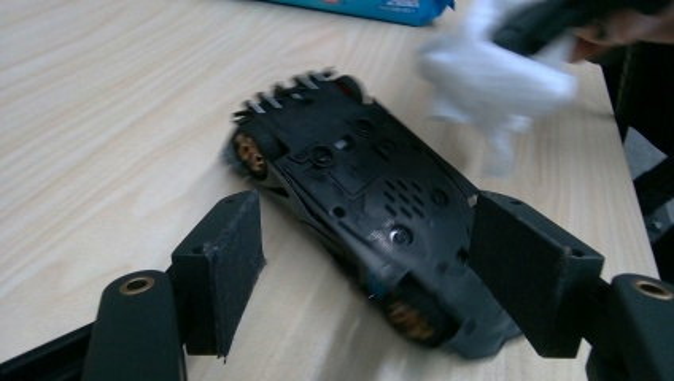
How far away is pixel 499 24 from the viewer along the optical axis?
0.397 feet

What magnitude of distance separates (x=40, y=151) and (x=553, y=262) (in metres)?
0.20

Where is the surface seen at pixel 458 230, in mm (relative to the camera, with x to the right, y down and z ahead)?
(44, 15, 125)

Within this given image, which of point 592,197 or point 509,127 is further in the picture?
point 592,197

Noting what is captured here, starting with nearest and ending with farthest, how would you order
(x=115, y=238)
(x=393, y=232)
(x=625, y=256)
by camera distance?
1. (x=393, y=232)
2. (x=115, y=238)
3. (x=625, y=256)

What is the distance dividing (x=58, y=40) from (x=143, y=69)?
56 mm

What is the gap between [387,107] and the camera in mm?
232

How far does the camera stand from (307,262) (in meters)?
0.15

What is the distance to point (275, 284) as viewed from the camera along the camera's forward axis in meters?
0.14

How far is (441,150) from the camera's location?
0.704 ft

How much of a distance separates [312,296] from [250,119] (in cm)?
7.7

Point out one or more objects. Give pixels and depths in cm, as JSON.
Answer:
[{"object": "wipe", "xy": [491, 78], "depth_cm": 11.4}]

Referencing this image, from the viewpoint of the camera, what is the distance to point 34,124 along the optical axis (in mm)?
167

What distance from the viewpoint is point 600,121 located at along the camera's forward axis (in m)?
0.28

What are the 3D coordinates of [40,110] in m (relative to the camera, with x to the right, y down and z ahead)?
(-0.150, -0.041, 0.173)

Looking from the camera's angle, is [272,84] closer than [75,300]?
No

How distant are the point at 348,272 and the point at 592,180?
188 millimetres

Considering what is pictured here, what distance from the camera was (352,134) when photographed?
137 millimetres
